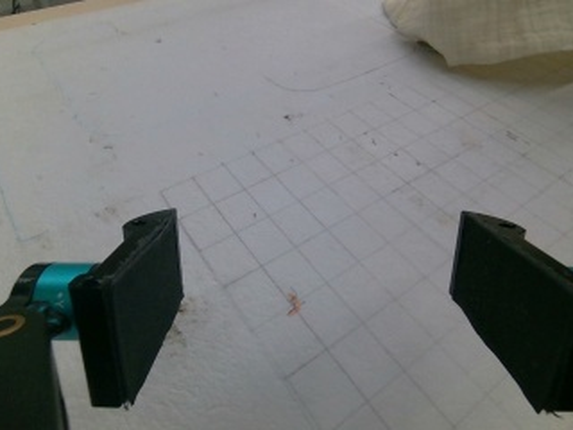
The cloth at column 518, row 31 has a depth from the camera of 30 cm.
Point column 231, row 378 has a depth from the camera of 15 cm.
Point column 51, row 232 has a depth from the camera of 19 cm.
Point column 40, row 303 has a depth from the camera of 7 cm.
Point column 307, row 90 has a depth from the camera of 28 cm.
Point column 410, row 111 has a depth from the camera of 27 cm.
